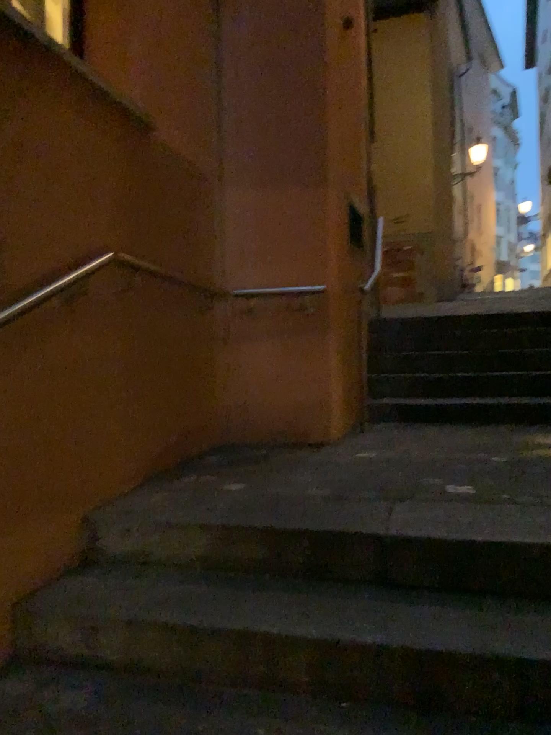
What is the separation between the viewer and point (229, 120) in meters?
3.33

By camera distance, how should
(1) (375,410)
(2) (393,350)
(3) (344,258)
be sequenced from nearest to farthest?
(3) (344,258) < (1) (375,410) < (2) (393,350)

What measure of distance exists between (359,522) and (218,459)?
42.7 inches

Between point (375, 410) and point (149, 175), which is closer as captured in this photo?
point (149, 175)

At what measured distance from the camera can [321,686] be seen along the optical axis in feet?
4.94

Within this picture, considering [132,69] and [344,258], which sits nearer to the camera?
[132,69]

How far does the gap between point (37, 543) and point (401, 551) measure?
3.57 feet

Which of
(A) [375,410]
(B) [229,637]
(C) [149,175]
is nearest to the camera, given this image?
(B) [229,637]

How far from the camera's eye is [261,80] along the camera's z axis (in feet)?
10.9

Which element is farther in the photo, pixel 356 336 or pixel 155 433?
pixel 356 336

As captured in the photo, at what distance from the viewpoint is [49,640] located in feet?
5.65

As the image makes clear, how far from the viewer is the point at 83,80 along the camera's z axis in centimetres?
211

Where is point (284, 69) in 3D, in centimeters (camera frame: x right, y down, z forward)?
(5, -156, 329)

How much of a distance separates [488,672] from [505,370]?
3131 mm

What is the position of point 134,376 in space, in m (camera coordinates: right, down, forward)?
(-0.55, 0.07, 2.42)

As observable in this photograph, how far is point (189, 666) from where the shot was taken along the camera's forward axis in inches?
63.3

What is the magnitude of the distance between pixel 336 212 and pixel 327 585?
2056 millimetres

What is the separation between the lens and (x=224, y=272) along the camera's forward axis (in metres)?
3.32

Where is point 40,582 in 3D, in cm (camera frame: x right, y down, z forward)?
(-71, 68, 185)

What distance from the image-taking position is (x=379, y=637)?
1484 millimetres

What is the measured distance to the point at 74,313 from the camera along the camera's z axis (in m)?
2.04

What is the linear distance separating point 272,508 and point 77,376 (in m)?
0.79

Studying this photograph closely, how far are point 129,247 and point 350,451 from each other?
140 centimetres
